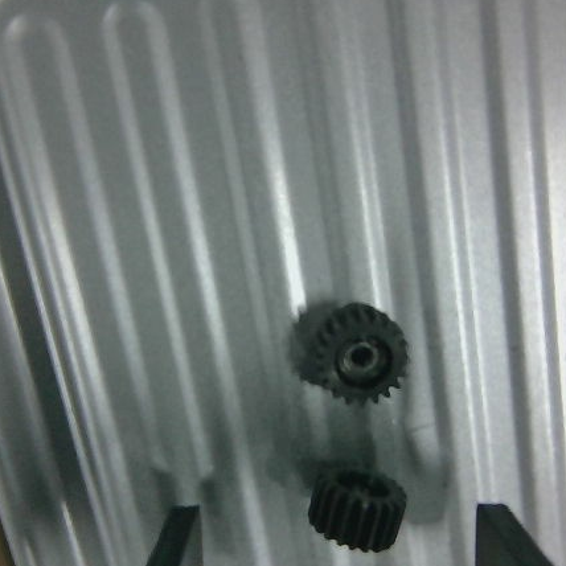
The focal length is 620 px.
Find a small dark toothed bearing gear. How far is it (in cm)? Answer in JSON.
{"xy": [357, 505], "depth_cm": 14.2}
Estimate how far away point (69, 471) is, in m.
0.151
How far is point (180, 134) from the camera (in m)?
0.136
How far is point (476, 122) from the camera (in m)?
0.141
